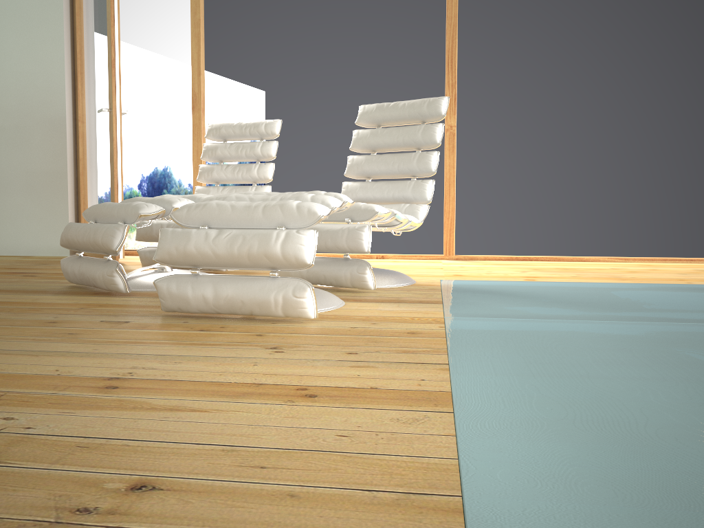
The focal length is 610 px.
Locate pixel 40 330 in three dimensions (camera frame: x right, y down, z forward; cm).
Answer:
(-94, 26, 184)

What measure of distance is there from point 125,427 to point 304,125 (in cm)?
367

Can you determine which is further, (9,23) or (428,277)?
(9,23)

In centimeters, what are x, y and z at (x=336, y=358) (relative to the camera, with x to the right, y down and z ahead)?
(-4, 28, 150)

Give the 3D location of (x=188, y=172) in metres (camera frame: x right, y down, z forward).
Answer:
(-6.95, -3.10, 25.94)

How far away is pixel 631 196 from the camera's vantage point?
4217 millimetres

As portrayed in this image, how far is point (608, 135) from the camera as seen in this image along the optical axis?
422 cm

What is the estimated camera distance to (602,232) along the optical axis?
4.26m

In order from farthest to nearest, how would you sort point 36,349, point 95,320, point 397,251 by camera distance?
point 397,251 > point 95,320 > point 36,349

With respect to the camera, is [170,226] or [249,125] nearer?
[170,226]

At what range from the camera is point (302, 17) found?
4443mm

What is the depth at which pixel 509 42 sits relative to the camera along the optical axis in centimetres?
427

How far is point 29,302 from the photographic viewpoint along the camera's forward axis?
2.39 metres

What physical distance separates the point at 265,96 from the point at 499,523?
414 centimetres

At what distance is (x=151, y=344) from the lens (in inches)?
64.9

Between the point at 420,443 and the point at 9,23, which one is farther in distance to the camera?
the point at 9,23

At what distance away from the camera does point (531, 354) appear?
155 cm

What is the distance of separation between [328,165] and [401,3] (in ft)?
4.12

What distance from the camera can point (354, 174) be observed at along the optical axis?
11.2ft

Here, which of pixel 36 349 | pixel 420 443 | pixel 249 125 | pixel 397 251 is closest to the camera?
pixel 420 443

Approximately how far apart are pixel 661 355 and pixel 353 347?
2.57 ft

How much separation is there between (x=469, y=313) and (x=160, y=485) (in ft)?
4.94

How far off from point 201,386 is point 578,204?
3.60 meters
